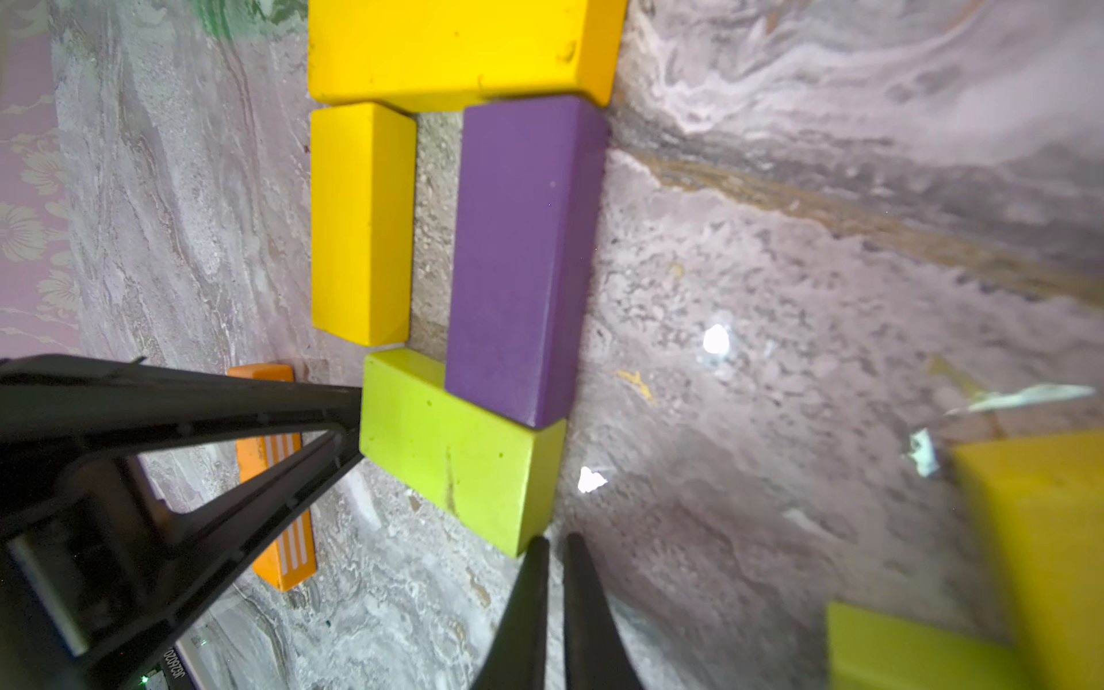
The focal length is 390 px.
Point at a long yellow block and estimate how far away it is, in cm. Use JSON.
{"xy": [362, 137], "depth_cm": 10.1}
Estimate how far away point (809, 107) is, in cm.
6.4
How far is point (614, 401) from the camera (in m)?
0.088
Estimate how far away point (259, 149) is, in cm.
16.0
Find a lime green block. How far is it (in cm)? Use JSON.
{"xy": [469, 458], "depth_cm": 9.3}
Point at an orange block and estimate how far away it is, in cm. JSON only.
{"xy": [285, 564], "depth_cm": 16.2}
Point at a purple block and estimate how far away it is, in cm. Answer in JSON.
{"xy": [535, 142], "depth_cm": 7.4}
